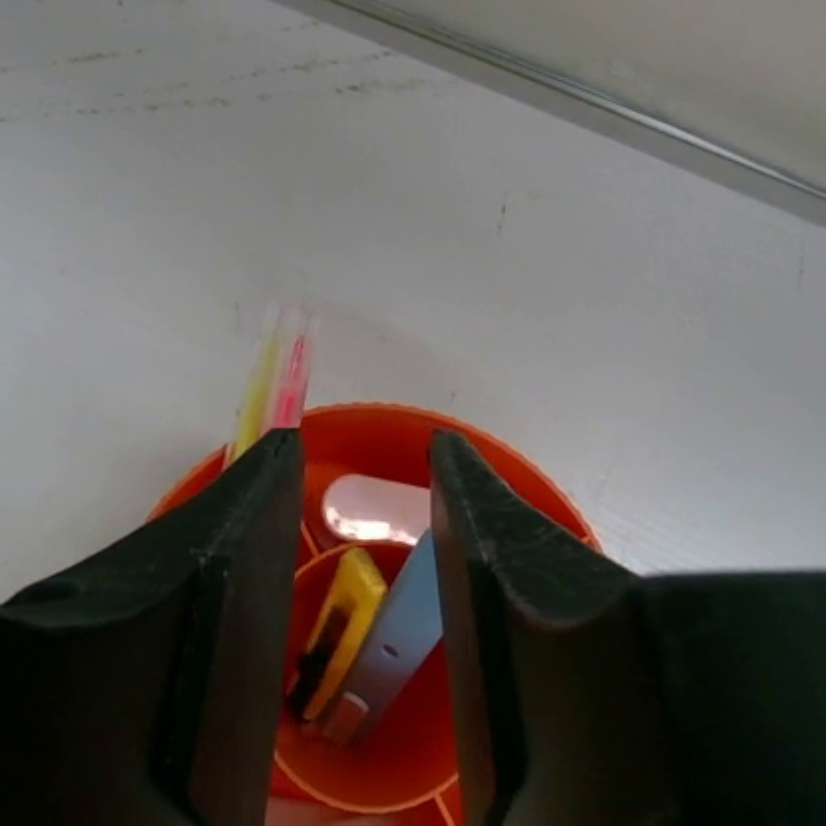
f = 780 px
(1) Sideways adjustment for the round orange plastic cup at column 401, row 767 in cm?
Solution: right: 0.7
